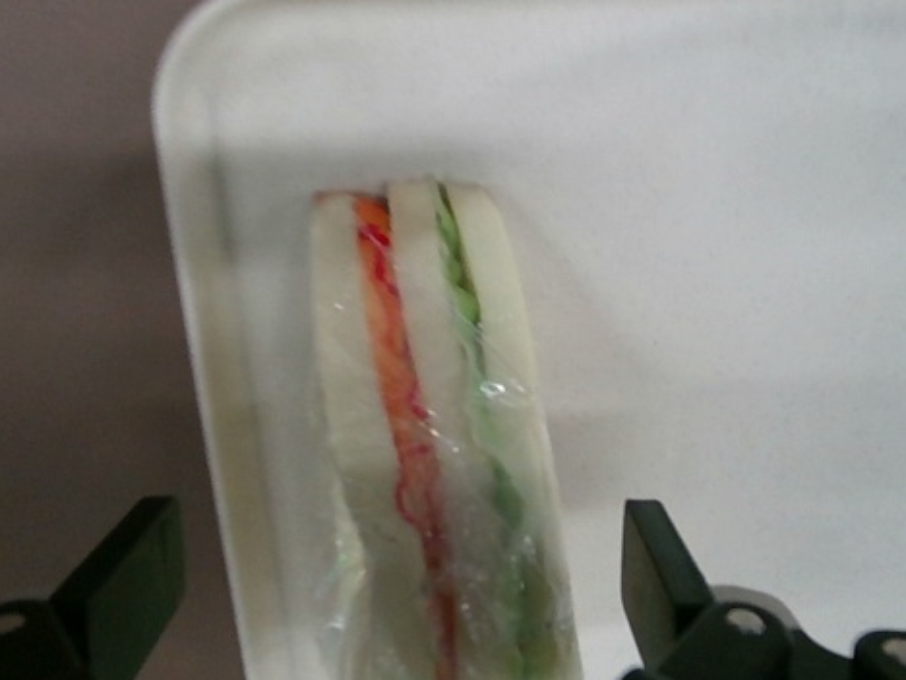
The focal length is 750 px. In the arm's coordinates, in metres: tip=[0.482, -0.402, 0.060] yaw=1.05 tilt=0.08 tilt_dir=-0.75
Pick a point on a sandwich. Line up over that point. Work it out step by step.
Sandwich: at (440, 452)
Going straight down, the gripper lands at: (408, 510)
Error right in the image: about 0.008 m
Error up in the image: about 0.016 m
Image right, in the arm's axes = (cos(yaw), sin(yaw)) = (cos(1.05), sin(1.05)) = (0.498, 0.867)
Image up, in the arm's axes = (-sin(yaw), cos(yaw)) = (-0.867, 0.498)
Move = error right * image right + error up * image up = 0.008 * (0.498, 0.867) + 0.016 * (-0.867, 0.498) = (-0.010, 0.015) m
Goal = tip + move = (0.482, -0.402) + (-0.010, 0.015) = (0.472, -0.387) m
Length of the move = sqrt((-0.010)^2 + 0.015^2) = 0.018 m
Lined up before moving (within 0.02 m)? 0.018 < 0.02, so yes
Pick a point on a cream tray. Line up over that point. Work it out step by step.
Cream tray: at (769, 183)
Going straight down, the gripper lands at: (408, 510)
Error right in the image: about 0.094 m
Error up in the image: about 0.064 m
Image right, in the arm's axes = (cos(yaw), sin(yaw)) = (cos(1.05), sin(1.05)) = (0.498, 0.867)
Image up, in the arm's axes = (-sin(yaw), cos(yaw)) = (-0.867, 0.498)
Move = error right * image right + error up * image up = 0.094 * (0.498, 0.867) + 0.064 * (-0.867, 0.498) = (-0.009, 0.113) m
Goal = tip + move = (0.482, -0.402) + (-0.009, 0.113) = (0.473, -0.289) m
Length of the move = sqrt((-0.009)^2 + 0.113^2) = 0.113 m
Lined up before moving (within 0.02 m)? 0.113 >= 0.02, so no
